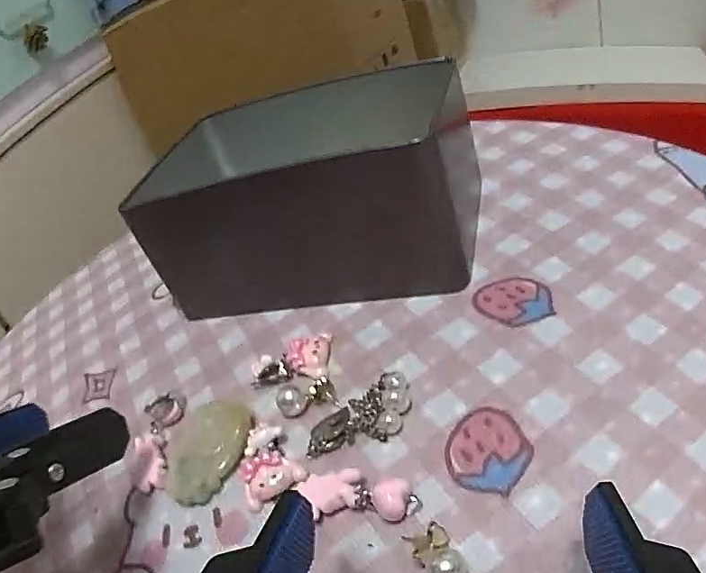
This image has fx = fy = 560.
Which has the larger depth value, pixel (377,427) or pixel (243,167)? Pixel (243,167).
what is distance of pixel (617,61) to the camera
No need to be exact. 46 inches.
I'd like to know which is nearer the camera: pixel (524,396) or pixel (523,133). Pixel (524,396).
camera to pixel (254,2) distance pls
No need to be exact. 30 inches.
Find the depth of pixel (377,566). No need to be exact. 6 inches.
